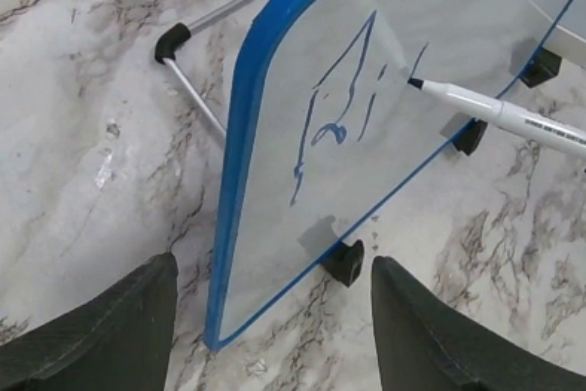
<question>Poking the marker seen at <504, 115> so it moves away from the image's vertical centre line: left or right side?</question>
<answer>left</answer>
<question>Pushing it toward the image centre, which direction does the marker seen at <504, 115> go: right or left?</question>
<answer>left</answer>
